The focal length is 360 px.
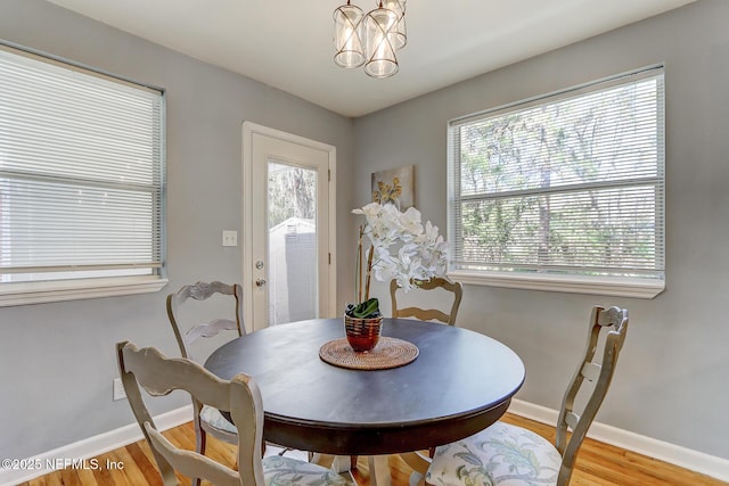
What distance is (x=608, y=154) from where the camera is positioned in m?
2.15

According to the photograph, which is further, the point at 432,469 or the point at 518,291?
the point at 518,291

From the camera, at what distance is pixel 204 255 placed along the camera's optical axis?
8.05ft

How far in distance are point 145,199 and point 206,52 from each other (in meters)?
1.05

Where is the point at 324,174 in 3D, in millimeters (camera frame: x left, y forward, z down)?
(373, 3283, -630)

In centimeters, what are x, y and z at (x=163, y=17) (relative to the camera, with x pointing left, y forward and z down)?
(112, 198, -125)

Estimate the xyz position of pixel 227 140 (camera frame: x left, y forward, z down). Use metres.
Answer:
(0.99, 2.58, -0.74)

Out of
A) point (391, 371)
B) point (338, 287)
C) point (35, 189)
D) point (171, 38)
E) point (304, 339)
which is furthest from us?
point (338, 287)

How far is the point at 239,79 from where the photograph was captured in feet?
8.70

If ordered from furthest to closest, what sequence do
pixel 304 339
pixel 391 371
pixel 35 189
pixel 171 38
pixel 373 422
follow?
pixel 171 38
pixel 35 189
pixel 304 339
pixel 391 371
pixel 373 422

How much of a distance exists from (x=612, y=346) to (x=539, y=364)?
5.28 ft

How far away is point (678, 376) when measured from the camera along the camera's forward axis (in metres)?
1.90

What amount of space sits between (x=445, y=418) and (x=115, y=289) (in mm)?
2009

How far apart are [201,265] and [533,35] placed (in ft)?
8.46

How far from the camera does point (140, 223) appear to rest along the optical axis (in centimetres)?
222

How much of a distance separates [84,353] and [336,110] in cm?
265

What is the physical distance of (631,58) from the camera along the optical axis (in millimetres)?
2047

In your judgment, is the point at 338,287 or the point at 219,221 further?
the point at 338,287

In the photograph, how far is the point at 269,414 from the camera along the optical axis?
0.88 m

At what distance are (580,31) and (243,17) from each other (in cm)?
196

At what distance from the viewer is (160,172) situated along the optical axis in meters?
2.29

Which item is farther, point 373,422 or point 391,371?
point 391,371

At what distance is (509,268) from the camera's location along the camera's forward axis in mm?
2547
